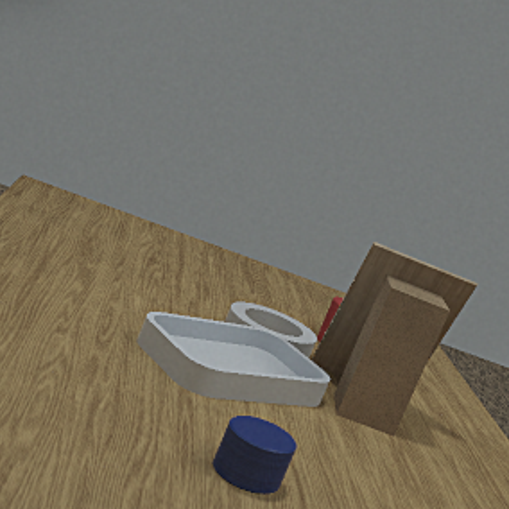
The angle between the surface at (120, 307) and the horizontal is 0 deg.
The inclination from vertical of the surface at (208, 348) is 89 deg.
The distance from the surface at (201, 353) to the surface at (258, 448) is 27 centimetres.
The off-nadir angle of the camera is 78 deg.
